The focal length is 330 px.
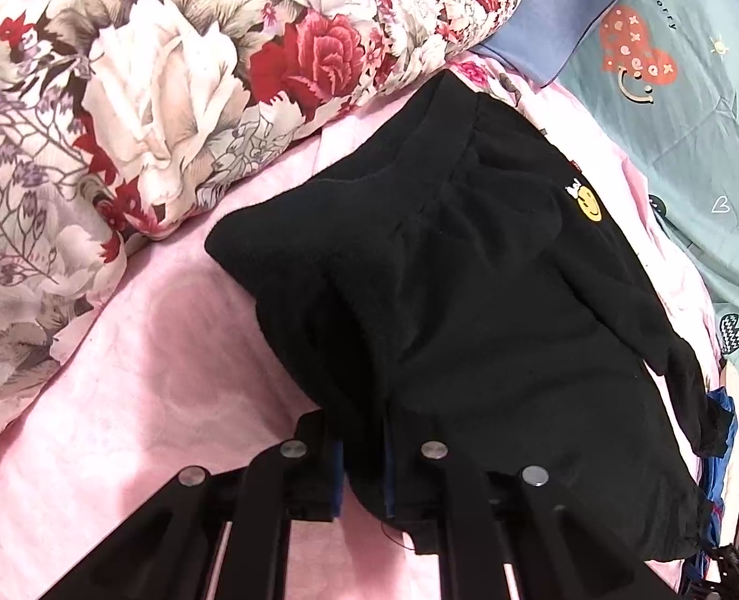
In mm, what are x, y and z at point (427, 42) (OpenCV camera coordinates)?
(45, -192, 188)

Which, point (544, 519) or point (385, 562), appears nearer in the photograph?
point (544, 519)

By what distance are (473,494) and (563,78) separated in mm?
690

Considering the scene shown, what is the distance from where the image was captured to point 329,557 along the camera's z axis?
106 millimetres

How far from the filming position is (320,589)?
0.098 m

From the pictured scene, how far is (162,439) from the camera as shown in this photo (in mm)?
102

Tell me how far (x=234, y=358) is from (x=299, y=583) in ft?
0.329

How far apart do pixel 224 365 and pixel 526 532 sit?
0.389 ft

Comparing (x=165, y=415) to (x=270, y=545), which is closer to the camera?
(x=270, y=545)

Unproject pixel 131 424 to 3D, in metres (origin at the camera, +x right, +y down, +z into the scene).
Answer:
(-0.093, 0.049, 0.098)

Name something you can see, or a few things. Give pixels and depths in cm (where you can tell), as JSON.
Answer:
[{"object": "black pants", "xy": [468, 295]}, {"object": "pink sheet", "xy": [173, 391], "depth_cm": 11.1}]

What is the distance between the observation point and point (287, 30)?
100 mm

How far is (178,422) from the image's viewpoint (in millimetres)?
107

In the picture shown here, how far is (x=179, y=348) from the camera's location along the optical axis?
4.64 inches

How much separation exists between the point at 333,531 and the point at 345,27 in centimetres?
23.1

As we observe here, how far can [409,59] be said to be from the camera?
0.593 ft

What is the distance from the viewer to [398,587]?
10.8 cm
